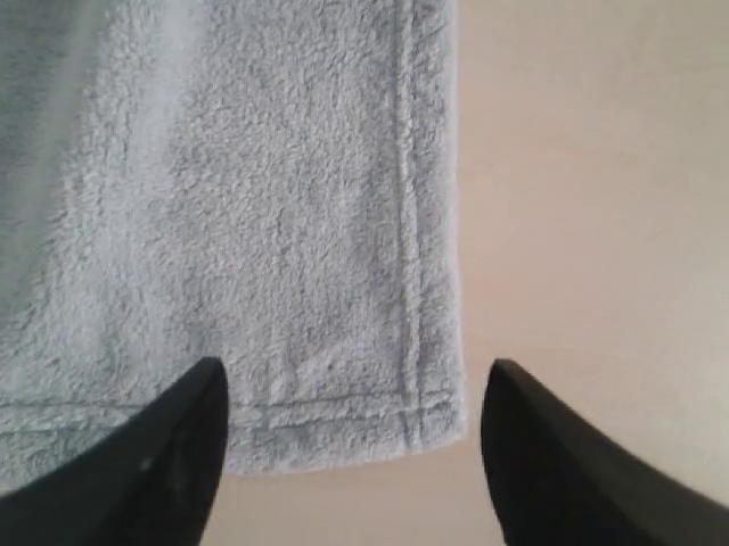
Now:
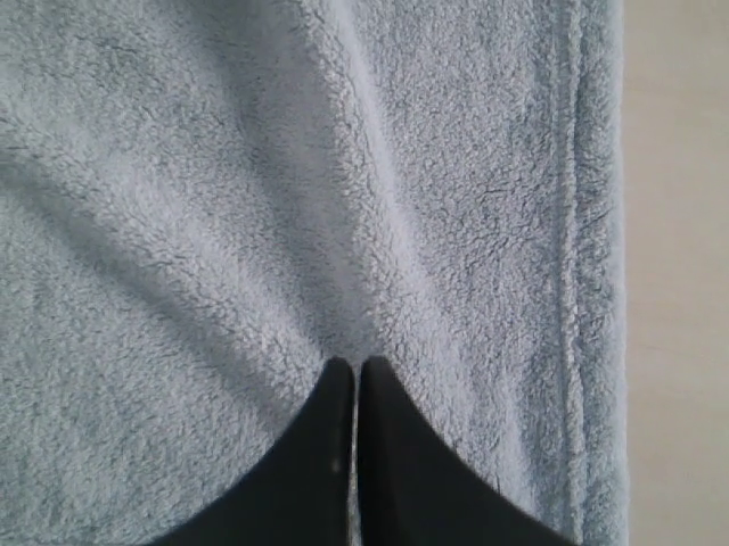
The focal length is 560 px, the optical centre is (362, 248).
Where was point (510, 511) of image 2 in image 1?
on the gripper
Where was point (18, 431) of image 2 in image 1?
out of view
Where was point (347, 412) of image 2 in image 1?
on the gripper
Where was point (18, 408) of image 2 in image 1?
out of view
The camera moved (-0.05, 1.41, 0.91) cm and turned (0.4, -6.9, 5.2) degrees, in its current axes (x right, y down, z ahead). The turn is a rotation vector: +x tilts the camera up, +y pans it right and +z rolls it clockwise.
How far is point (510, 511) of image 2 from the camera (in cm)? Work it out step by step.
In image 1: it moves with the camera, so can't triangulate
Estimated depth ≈ 6.7 cm
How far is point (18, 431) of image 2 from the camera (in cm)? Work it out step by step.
In image 1: out of view, so can't triangulate
Estimated depth ≈ 16.7 cm
